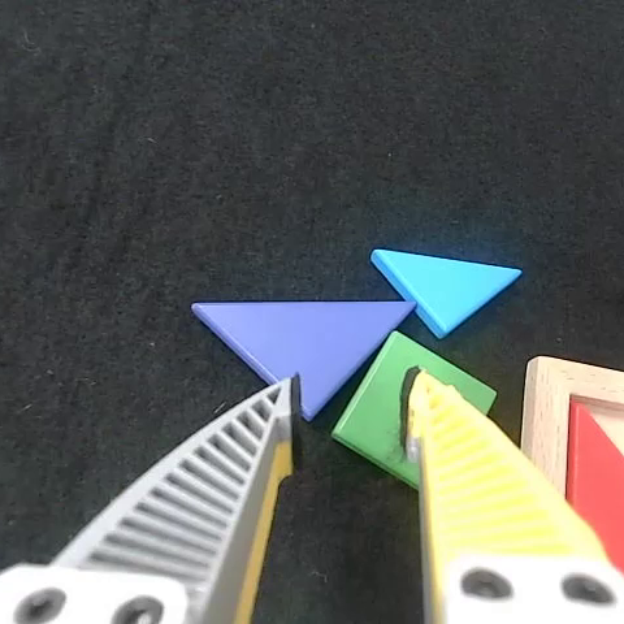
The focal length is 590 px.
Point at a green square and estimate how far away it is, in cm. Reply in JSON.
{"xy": [378, 404], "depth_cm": 16.4}
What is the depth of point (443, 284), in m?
0.183
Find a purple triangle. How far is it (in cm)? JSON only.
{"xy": [308, 336], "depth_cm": 17.0}
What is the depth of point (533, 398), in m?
0.173
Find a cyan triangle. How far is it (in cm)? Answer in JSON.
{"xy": [450, 287], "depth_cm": 18.2}
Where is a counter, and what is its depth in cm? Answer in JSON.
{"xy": [126, 130], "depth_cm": 19.8}
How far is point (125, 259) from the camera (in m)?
0.182
